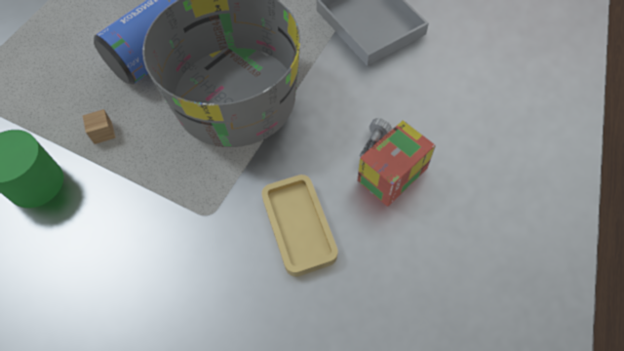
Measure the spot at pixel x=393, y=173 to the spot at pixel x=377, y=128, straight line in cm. roughly 8.0cm
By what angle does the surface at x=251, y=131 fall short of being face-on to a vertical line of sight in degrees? roughly 84 deg
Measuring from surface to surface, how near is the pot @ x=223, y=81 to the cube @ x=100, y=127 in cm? roughly 6.8cm
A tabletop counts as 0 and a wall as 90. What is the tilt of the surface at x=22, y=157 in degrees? roughly 0 deg
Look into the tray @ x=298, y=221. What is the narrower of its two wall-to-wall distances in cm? roughly 4.1cm
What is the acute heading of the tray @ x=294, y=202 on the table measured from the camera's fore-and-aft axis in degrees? roughly 17 deg
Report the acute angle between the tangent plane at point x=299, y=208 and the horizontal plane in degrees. roughly 0 deg
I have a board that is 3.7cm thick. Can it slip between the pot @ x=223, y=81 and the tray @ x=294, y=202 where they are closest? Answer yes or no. yes
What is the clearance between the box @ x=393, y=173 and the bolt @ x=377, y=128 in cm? roughly 0.6cm
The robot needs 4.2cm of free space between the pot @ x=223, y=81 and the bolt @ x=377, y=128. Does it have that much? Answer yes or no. yes
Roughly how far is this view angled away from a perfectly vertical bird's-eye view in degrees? roughly 29 deg
